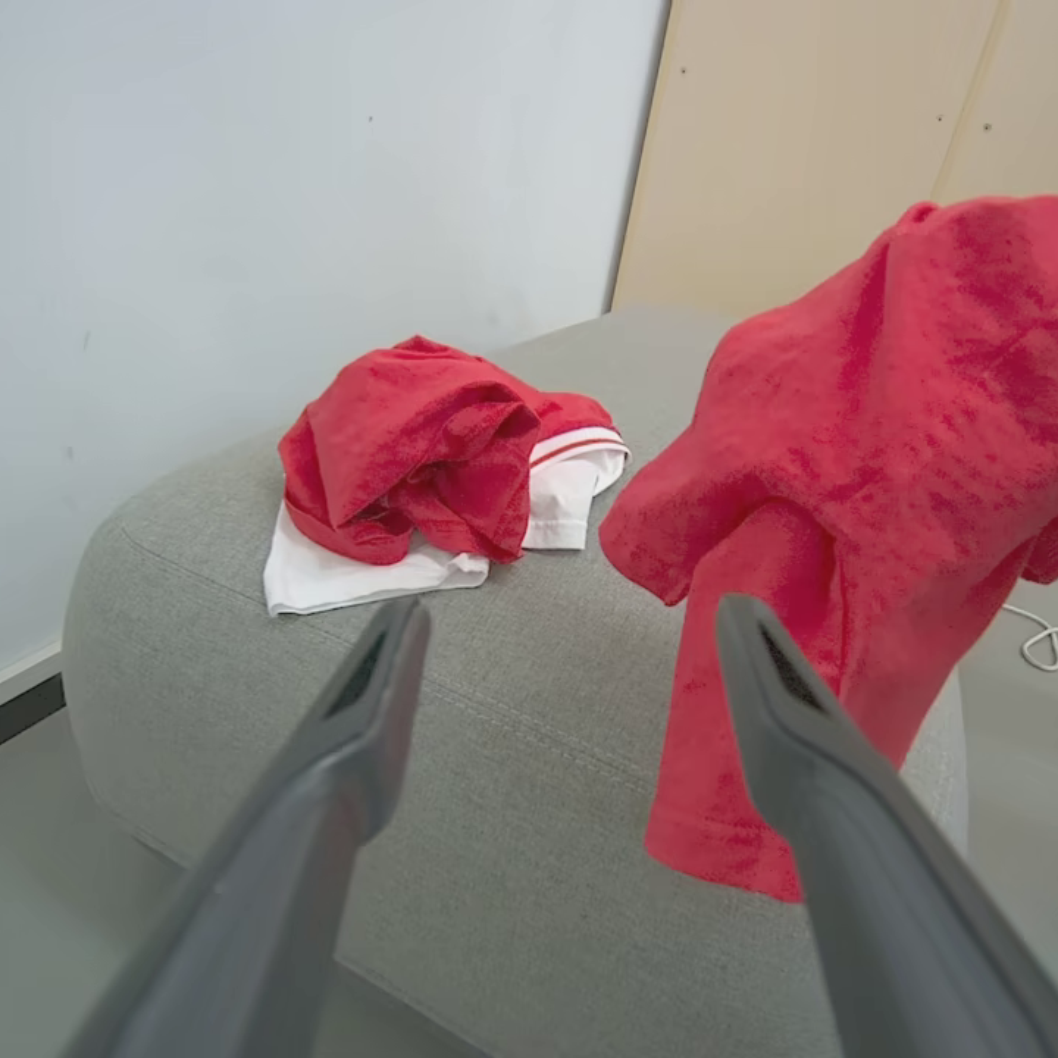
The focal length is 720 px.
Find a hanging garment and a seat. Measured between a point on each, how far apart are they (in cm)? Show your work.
Hanging garment: at (907, 410), depth ≈ 19.0 cm
Seat: at (495, 763), depth ≈ 35.2 cm
Gap in the image plane ≈ 18.6 cm
Depth gap = 35.2 - 19.0 = 16.2 cm
Distance = sqrt(gap in the image plane^2 + depth gap^2) = sqrt(18.6^2 + 16.2^2) = 24.7 cm
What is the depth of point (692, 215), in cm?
144.3
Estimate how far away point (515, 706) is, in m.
0.360
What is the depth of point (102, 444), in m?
0.659
